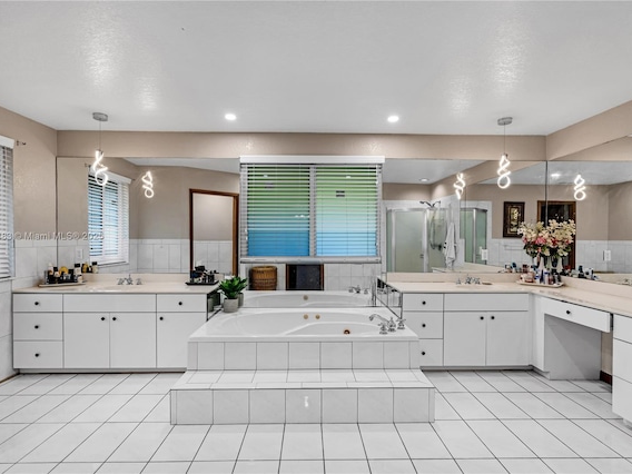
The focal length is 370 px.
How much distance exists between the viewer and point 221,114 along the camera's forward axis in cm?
339

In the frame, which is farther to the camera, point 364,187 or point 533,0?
point 364,187

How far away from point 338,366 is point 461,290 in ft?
4.71

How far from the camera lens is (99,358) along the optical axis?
340 centimetres

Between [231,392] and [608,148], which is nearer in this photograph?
[231,392]

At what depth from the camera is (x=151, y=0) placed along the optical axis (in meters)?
1.81

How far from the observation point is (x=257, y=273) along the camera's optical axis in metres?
4.03

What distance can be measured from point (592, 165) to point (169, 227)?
4195 millimetres

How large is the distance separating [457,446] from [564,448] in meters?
0.64

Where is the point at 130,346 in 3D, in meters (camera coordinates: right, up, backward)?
(-1.69, -1.00, -3.42)

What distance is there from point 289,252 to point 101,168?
2.12 m

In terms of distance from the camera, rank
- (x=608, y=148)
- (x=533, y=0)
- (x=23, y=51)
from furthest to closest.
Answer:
(x=608, y=148) → (x=23, y=51) → (x=533, y=0)

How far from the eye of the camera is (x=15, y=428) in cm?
247

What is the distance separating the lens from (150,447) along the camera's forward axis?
225 centimetres

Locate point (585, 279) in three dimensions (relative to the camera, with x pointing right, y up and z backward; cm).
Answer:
(254, -40, -352)

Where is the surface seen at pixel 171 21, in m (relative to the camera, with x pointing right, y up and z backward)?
(-0.76, 1.13, -1.97)

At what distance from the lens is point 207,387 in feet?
8.29

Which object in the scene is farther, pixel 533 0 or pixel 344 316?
pixel 344 316

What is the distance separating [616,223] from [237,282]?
11.4ft

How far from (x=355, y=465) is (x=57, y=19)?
2.87 meters

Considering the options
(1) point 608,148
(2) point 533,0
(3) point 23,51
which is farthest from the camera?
(1) point 608,148

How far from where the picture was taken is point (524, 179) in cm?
402

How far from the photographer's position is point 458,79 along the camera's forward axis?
2640 millimetres
